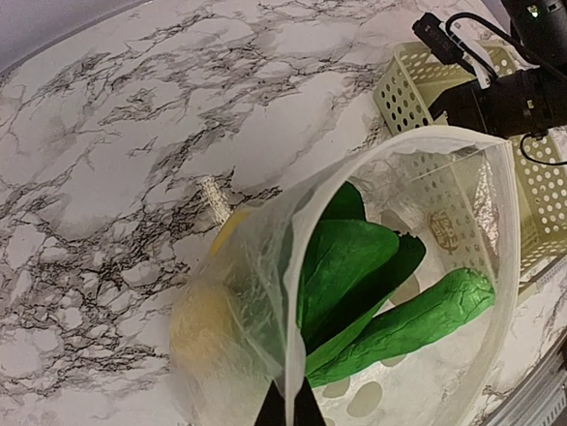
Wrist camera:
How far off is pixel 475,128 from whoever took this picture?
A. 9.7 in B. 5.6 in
A
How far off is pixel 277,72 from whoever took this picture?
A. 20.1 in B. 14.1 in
B
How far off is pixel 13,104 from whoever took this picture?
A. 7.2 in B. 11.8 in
B
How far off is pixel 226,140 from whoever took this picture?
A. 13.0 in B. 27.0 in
A
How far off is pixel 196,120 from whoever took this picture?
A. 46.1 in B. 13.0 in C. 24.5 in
B
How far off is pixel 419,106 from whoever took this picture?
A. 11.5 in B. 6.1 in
A
